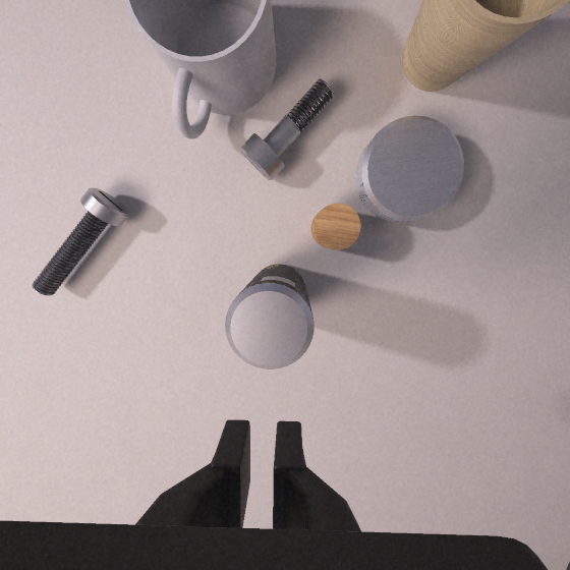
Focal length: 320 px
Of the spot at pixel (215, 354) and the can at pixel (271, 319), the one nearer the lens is the can at pixel (271, 319).
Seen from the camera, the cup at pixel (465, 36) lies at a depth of 19.8 cm.
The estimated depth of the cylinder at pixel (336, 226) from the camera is 26.0 cm.
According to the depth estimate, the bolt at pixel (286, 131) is 26.8 cm from the camera.
